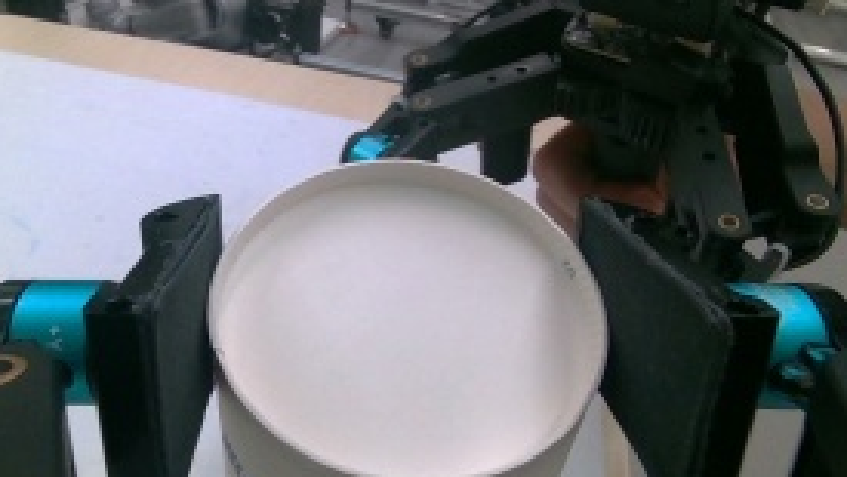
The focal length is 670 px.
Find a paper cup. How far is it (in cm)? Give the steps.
Position in the image: (408, 324)
Edge pixels: (220, 384), (595, 384)
Span in the image = 595 - 220 = 375 px
True span ~ 4.6 cm
Distance = focal length * true span / span in the image = 670 * 4.6 / 375 = 8.2 cm
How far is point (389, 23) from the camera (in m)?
2.364
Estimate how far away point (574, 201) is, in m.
0.237
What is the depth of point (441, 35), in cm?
235.6
